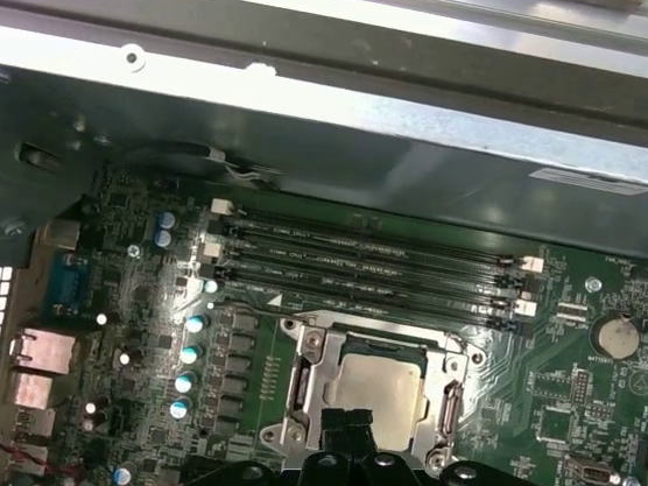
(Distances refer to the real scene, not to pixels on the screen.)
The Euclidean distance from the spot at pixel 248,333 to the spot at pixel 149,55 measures 16.4 centimeters.
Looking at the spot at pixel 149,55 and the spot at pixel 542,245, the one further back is the spot at pixel 542,245.
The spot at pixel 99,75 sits 8.1 centimeters from the camera.
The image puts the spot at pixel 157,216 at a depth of 22.8 centimeters.
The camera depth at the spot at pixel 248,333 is 22.6 centimeters.
